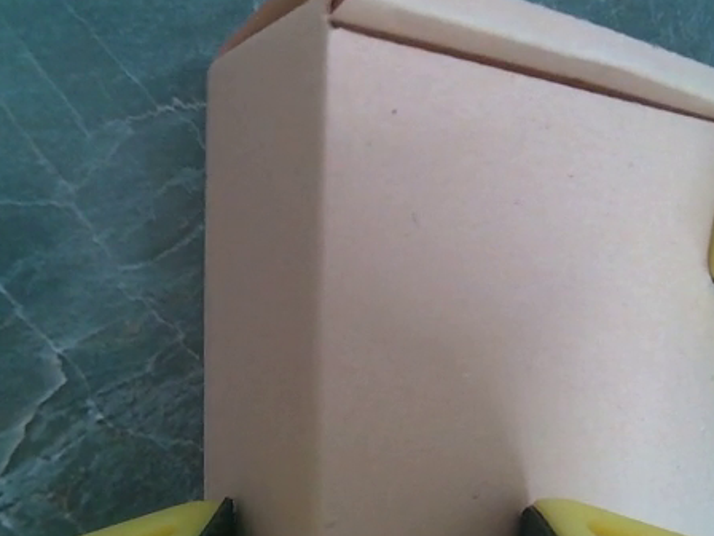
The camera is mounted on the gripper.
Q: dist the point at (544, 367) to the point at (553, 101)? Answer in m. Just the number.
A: 0.037
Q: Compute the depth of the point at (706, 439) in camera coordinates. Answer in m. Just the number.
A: 0.111
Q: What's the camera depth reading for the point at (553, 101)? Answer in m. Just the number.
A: 0.086
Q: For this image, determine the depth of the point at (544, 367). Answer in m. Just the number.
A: 0.088
